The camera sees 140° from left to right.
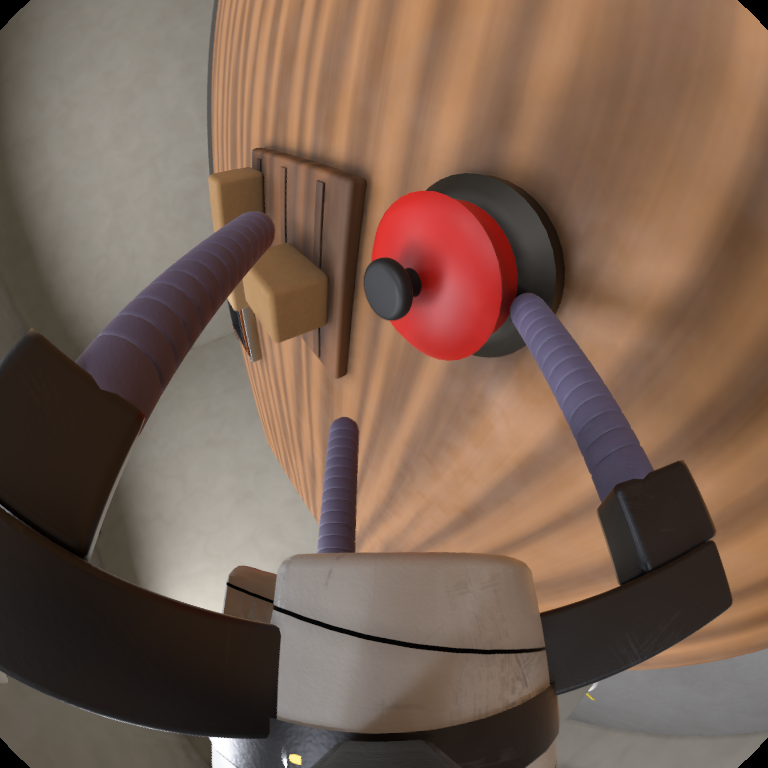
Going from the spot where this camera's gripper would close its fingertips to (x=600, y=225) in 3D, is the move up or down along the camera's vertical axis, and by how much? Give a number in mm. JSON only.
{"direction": "up", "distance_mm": 43}

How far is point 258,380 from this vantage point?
3.008 feet

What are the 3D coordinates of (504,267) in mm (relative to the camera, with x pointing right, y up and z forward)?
(50, 48, 117)

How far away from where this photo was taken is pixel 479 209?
12.1cm

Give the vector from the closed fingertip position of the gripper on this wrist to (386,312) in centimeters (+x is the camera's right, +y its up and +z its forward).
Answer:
(0.4, 0.5, -0.7)

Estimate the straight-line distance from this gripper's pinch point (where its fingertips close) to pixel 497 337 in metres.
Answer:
0.06

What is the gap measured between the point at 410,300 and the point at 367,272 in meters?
0.02

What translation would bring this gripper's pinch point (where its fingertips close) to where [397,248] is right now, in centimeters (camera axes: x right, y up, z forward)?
(0.9, 3.8, -0.2)

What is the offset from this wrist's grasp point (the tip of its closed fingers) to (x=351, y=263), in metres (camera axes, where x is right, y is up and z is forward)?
(-0.025, 0.076, 0.111)

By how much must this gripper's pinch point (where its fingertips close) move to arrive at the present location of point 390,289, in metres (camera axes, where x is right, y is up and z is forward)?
(0.005, 0.013, -0.016)

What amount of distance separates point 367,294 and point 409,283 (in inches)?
0.96

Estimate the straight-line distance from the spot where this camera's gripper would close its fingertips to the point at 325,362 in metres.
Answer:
0.23

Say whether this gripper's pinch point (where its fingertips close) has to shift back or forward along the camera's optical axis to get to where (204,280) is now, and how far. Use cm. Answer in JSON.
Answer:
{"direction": "back", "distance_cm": 8.0}

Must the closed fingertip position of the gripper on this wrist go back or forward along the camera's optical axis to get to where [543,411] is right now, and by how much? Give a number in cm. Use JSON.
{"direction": "forward", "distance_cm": 3.0}

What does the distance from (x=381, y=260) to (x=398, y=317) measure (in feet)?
0.08

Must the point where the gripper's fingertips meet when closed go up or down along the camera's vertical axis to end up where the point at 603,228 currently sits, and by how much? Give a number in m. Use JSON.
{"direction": "up", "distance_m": 0.041}

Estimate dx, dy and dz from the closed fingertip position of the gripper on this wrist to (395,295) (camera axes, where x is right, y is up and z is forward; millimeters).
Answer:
(7, 10, -17)

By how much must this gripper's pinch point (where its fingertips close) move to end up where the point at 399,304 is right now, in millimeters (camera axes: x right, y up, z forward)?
(9, 6, -15)

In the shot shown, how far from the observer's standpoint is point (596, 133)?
0.261 ft

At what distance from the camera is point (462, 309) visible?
124mm
